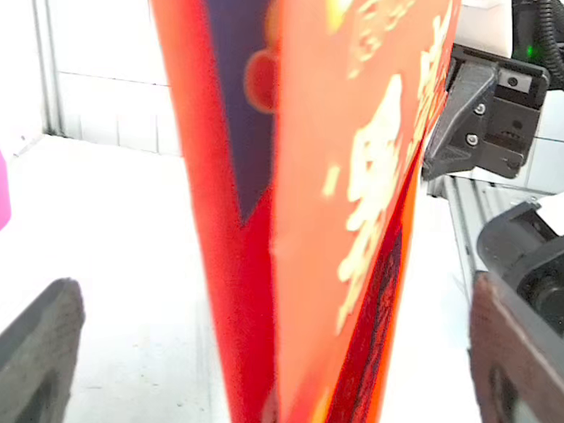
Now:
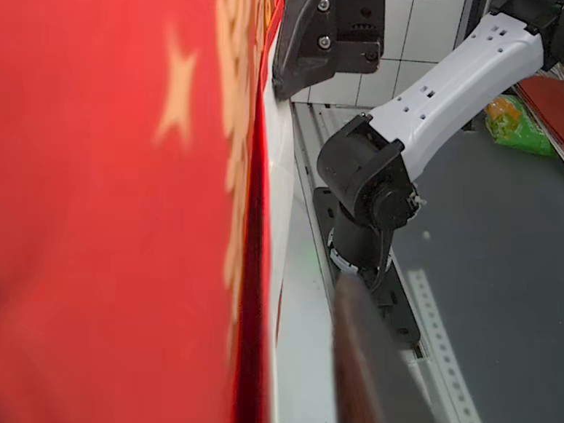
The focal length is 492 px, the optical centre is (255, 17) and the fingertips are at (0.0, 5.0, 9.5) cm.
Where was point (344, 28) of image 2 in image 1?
[494, 132]
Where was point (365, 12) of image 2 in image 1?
[517, 124]
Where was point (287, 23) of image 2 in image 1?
[444, 118]
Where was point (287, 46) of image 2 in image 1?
[440, 137]
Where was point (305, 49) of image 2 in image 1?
[454, 142]
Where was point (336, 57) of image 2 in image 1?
[479, 155]
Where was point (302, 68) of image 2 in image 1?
[448, 158]
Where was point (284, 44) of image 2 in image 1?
[439, 134]
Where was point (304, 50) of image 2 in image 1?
[453, 143]
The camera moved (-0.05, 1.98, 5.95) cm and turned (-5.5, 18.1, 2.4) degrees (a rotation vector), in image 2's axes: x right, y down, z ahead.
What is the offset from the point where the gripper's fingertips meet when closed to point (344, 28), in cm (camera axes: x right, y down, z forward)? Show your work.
Match in image 1: (494, 132)
Lens distortion: small, but non-square pixels can throw off triangulation
Depth by eye ≈ 29.0 cm
Right of the camera = (x − centre x) × depth ÷ focal length = (344 − 255) × 29.0 ÷ 492 = 5.2 cm
Down from the camera = (y − centre y) × depth ÷ focal length = (28 − 17) × 29.0 ÷ 492 = 0.6 cm
From the fingertips = (right, down, depth) − fingertips = (5.2, 0.6, 29.0) − (0.0, 5.0, 9.5) = (5.2, -4.4, 19.5) cm
Between the fingers? no
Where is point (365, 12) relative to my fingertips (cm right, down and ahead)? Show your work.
Match in image 1: (517, 124)
Lens distortion: small, but non-square pixels can throw off triangulation
Depth by eye ≈ 29.0 cm
Right of the camera = (x − centre x) × depth ÷ focal length = (365 − 255) × 29.0 ÷ 492 = 6.5 cm
Down from the camera = (y − centre y) × depth ÷ focal length = (12 − 17) × 29.0 ÷ 492 = -0.3 cm
From the fingertips = (right, down, depth) − fingertips = (6.5, -0.3, 29.0) − (0.0, 5.0, 9.5) = (6.5, -5.3, 19.5) cm
Between the fingers? no
